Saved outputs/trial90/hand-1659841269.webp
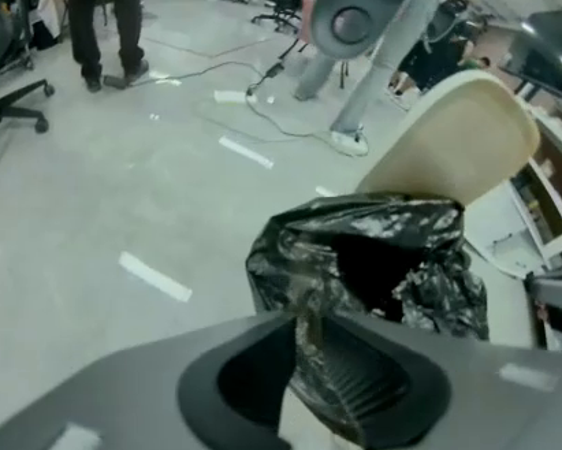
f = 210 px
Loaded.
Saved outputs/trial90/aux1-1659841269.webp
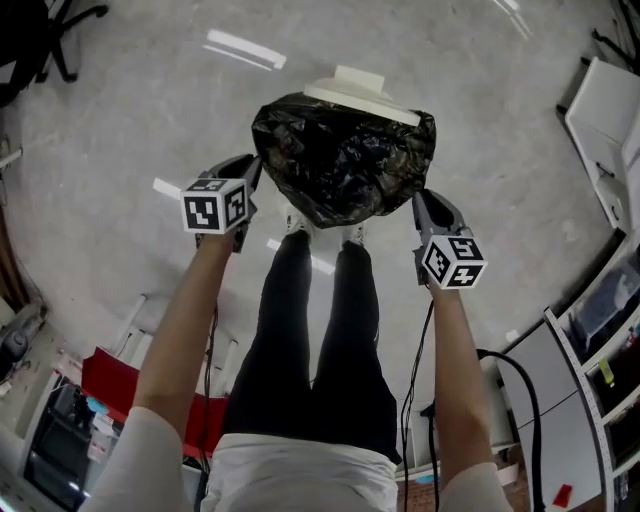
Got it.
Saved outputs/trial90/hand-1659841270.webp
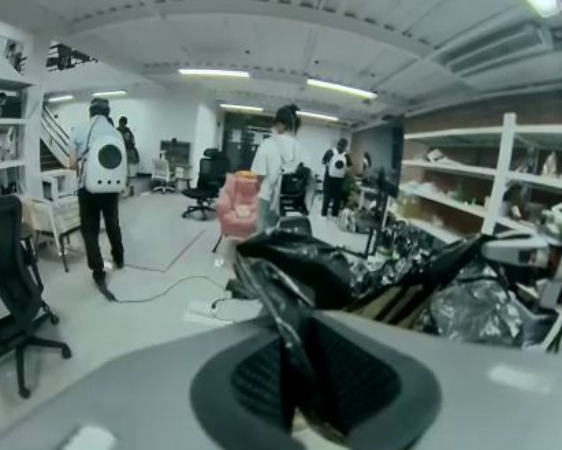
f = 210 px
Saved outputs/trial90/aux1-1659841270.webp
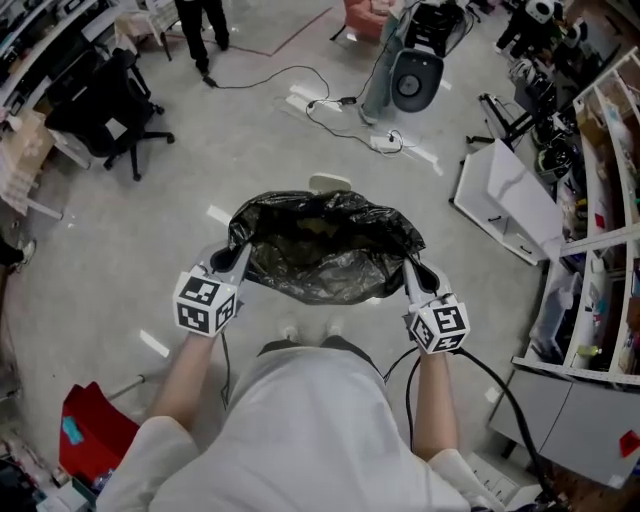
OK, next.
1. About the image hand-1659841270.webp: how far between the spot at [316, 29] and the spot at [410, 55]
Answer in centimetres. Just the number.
128.3
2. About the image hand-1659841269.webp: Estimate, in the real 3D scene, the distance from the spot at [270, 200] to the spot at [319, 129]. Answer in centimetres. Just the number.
61.9
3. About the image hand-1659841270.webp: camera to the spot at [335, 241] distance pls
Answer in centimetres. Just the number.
327.9
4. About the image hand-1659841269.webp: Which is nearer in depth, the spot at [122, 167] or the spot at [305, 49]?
spot at [122, 167]
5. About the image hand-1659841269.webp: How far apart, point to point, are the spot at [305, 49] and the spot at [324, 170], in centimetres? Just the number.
202.9
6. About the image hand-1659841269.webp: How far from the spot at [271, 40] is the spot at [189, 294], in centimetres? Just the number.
255.8
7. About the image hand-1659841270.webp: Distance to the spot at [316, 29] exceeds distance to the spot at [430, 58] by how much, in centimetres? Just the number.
36.0
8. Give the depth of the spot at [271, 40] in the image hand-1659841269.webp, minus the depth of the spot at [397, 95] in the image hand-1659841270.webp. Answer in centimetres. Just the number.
-177.4
